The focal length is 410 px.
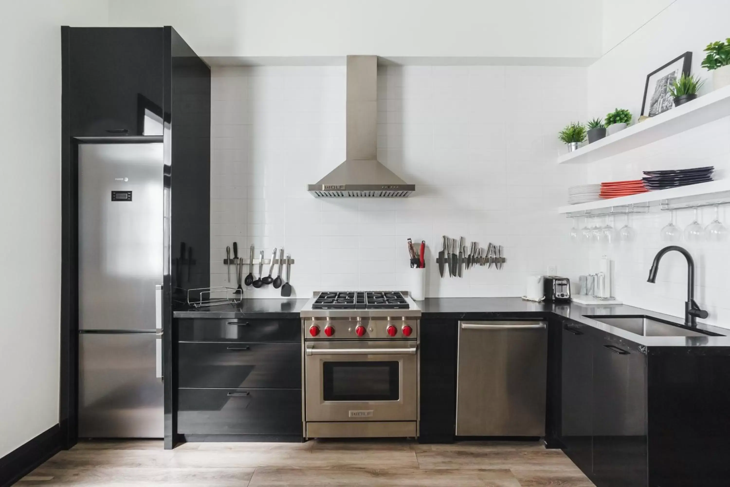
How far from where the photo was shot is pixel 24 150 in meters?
2.36

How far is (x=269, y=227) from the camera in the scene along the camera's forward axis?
10.5 ft

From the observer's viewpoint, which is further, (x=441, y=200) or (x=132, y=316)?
(x=441, y=200)

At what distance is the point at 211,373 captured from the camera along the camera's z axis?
262cm

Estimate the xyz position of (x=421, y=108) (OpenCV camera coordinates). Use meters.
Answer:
(0.44, -1.05, 3.20)

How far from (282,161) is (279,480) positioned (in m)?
2.16

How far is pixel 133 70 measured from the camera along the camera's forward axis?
2.60 m

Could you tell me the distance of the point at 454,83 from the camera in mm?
3201

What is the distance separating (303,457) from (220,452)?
537mm

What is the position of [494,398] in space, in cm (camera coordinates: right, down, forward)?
(82, 98, 258)

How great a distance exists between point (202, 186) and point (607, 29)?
3.20m

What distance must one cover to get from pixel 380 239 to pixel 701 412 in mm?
2097

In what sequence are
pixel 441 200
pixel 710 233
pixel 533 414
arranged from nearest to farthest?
pixel 710 233
pixel 533 414
pixel 441 200

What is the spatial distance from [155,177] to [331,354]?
1.62m

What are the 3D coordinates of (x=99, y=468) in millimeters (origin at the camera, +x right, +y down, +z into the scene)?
(-1545, 1313, 2379)

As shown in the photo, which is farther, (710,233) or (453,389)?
(453,389)

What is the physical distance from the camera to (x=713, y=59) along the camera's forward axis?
73.9 inches

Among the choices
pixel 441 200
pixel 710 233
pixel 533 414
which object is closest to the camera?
pixel 710 233

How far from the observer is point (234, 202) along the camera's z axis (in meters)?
3.18

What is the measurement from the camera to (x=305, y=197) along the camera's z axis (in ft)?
10.5

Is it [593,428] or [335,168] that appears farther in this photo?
[335,168]

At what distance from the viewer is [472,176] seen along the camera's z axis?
10.5ft

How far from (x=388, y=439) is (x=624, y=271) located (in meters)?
1.97
